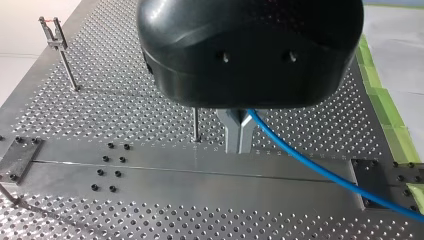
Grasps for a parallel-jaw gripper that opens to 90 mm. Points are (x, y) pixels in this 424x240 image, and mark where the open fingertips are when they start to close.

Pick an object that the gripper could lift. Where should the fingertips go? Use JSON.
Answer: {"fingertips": [[44, 38], [62, 26]]}

